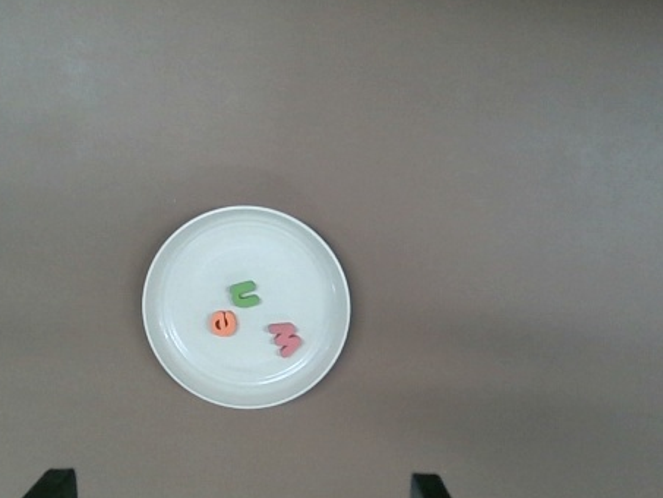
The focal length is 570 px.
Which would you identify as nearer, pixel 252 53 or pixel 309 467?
pixel 252 53

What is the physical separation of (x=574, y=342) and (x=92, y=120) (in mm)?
518

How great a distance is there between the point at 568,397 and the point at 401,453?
177 mm

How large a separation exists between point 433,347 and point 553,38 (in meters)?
0.309

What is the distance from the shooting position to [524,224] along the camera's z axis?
0.561m

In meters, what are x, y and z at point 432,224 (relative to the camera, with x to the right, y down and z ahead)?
(0.096, -0.022, 0.557)

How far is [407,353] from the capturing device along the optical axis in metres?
0.569

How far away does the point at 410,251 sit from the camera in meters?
0.559

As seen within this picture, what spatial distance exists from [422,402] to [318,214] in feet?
0.711

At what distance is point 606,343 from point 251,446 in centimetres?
37.2

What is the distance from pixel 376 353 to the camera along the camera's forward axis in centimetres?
56.8

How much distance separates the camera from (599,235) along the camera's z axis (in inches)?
22.23

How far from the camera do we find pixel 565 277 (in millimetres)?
568

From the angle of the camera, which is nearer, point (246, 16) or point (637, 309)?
point (246, 16)

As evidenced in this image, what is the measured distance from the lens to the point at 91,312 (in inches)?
21.79

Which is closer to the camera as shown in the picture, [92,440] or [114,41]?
[114,41]

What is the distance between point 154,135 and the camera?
537mm

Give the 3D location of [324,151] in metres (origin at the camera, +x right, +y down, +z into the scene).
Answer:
(-0.008, -0.092, 0.546)

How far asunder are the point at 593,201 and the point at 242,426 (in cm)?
41.0

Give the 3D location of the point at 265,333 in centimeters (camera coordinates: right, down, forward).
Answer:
(-6.5, 8.4, 55.4)

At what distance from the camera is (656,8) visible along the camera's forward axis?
1.787 feet
